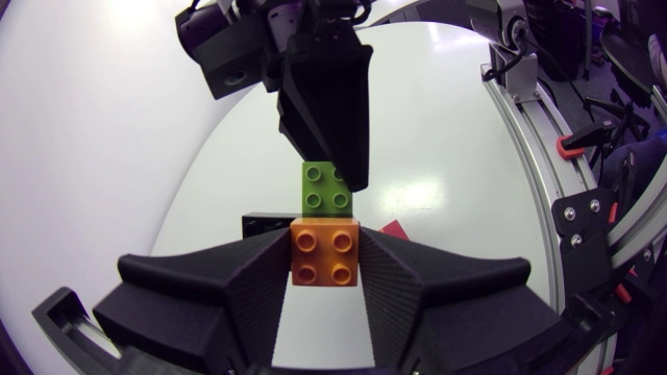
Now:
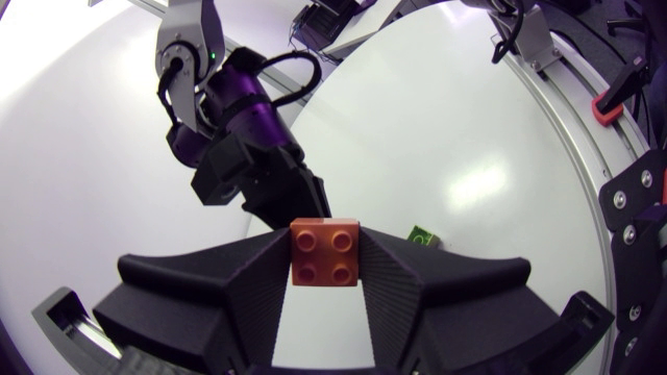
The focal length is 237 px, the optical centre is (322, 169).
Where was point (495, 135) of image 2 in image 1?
[463, 142]
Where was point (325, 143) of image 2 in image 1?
hidden
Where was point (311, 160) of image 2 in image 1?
[268, 124]
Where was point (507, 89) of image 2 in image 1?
[482, 109]
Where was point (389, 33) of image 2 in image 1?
[379, 32]
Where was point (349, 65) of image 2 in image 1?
hidden
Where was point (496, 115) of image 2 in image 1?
[467, 126]
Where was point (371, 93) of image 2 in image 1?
hidden
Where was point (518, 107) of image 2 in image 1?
[488, 126]
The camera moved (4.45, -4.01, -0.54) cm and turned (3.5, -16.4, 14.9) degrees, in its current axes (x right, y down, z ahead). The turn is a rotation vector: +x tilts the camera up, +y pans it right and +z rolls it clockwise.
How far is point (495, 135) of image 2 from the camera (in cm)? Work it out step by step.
In image 1: (463, 142)
Lens distortion: too large to triangulate
Estimated depth ≈ 23.4 cm
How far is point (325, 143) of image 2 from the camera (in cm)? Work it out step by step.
In image 1: hidden, so can't triangulate
Estimated depth ≈ 61.7 cm
